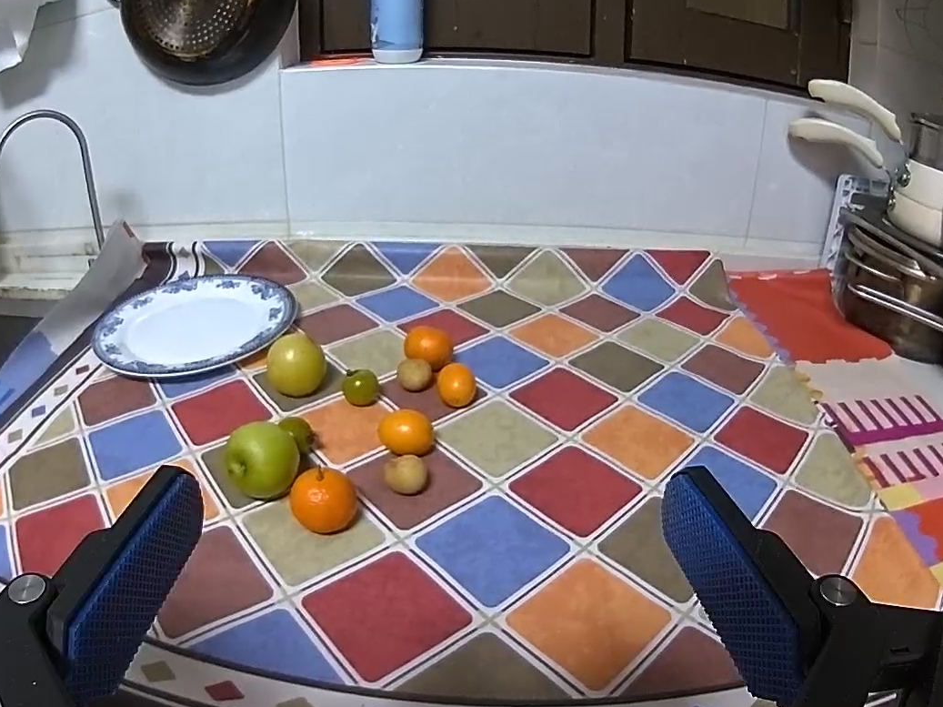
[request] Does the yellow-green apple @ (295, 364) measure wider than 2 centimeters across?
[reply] Yes
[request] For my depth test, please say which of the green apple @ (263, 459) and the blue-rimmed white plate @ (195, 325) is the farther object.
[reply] Looks like the blue-rimmed white plate.
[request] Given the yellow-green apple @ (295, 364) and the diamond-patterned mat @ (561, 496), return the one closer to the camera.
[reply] Going with the diamond-patterned mat.
